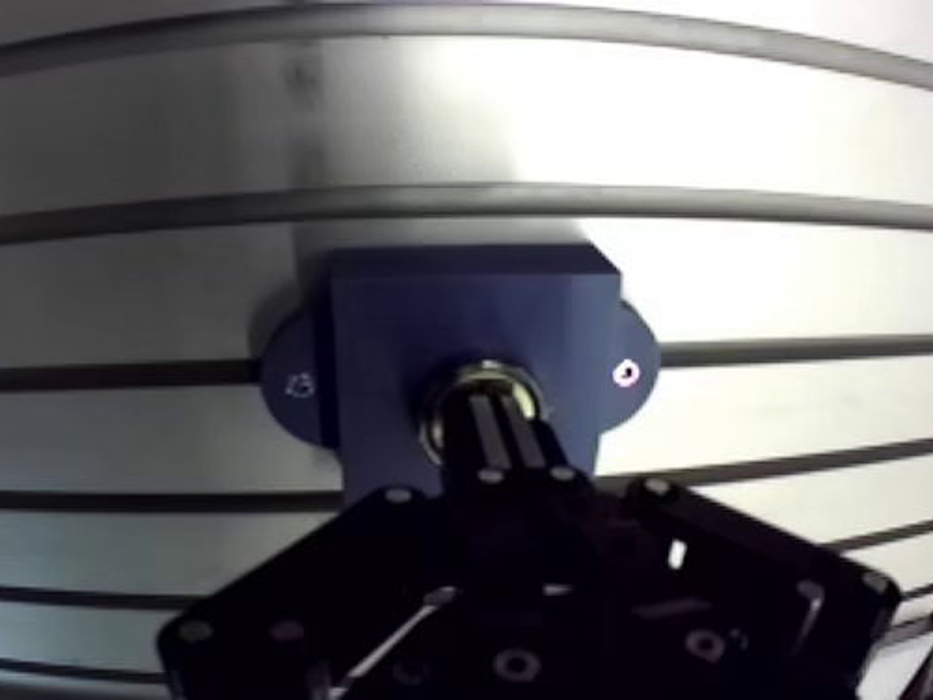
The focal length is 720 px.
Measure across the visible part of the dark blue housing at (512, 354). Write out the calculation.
True size ~ 11.6 cm
Edges: (262, 386), (653, 337)
Apparent size = sqrt((653 - 262)**2 + (386 - 337)**2) = 394 px
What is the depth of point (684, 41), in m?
0.173
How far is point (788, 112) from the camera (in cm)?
17.7
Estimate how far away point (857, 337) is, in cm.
21.7
